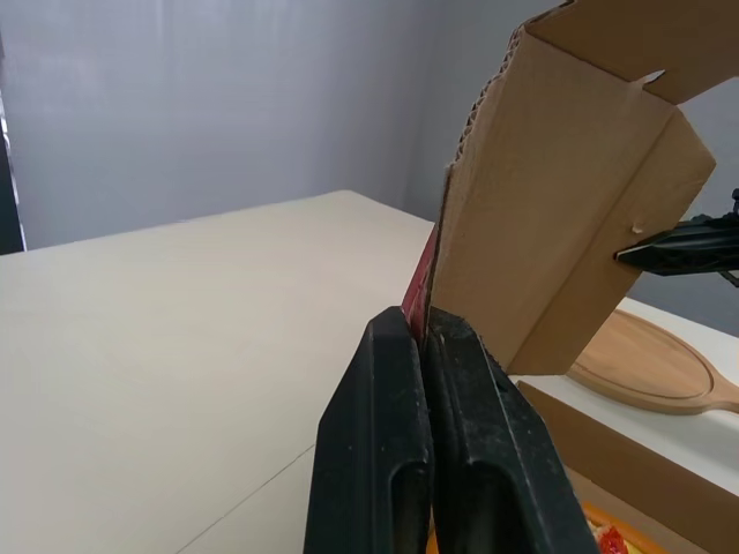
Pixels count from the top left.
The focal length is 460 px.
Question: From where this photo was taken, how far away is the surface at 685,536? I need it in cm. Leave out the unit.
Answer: 27.6

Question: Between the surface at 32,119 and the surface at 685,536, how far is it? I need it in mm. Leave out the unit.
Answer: 720

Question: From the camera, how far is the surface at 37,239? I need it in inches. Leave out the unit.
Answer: 22.3

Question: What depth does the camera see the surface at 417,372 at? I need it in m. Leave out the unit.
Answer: 0.069

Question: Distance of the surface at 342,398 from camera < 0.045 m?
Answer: No.

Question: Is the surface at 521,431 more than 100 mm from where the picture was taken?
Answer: No.

